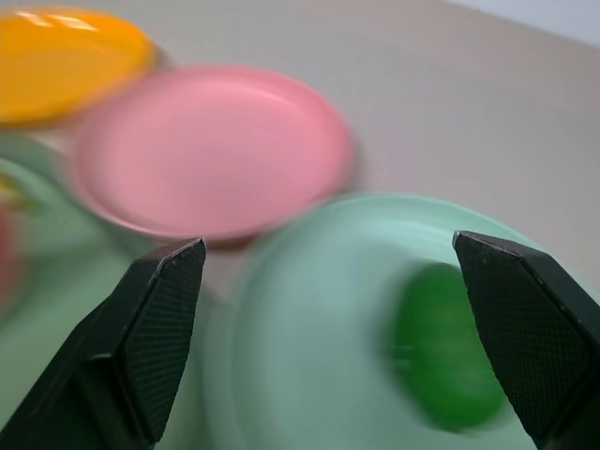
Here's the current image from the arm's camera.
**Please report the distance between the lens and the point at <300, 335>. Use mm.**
Approximately 184 mm.

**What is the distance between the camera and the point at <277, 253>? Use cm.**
That's 21.1 cm.

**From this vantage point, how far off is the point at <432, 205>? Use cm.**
About 23.5 cm.

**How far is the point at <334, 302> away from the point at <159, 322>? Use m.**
It's about 0.137 m.

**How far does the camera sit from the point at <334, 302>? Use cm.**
Roughly 19.8 cm from the viewpoint.

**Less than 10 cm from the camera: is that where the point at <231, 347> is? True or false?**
false

